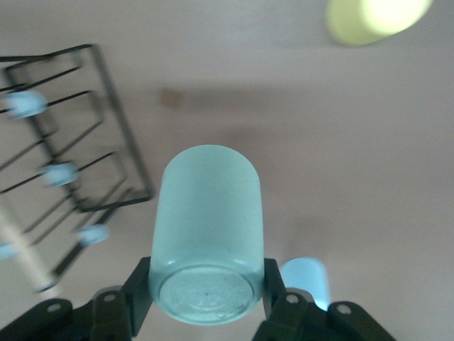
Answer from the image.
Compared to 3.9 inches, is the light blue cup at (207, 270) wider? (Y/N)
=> N
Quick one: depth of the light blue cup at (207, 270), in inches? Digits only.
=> 4.9
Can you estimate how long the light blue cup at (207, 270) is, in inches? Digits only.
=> 4.2
